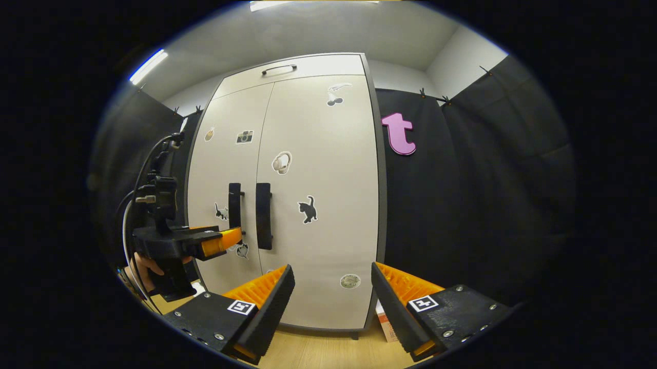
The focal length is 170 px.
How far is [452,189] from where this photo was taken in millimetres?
659

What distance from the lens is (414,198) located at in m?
0.697

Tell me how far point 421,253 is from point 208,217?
0.882 m

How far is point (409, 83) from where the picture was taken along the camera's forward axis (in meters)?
1.154

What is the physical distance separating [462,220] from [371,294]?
0.665m

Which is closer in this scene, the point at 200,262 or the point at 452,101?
the point at 200,262

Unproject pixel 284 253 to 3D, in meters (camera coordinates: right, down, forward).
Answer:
(-0.094, 0.155, 0.309)

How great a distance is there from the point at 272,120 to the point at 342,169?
21.7 centimetres

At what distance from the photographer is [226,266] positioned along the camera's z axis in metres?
0.324

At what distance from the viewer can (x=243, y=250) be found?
0.321 metres

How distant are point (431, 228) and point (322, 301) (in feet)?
2.091

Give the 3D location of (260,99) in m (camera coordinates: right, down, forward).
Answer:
(-0.189, -0.278, 0.357)

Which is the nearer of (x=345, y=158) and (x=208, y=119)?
(x=345, y=158)

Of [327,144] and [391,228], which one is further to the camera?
[391,228]

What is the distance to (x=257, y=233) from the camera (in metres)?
0.288

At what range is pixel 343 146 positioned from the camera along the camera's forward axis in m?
0.315

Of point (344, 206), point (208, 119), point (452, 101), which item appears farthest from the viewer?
point (452, 101)

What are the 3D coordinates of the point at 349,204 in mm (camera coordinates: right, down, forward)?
(38, 33, 303)

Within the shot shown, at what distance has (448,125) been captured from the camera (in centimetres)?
70.8

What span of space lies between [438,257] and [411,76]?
6.094 ft

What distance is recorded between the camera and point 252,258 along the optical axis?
0.317m

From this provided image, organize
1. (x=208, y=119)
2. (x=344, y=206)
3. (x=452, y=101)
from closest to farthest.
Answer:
(x=344, y=206) < (x=208, y=119) < (x=452, y=101)

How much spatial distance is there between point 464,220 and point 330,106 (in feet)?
2.682
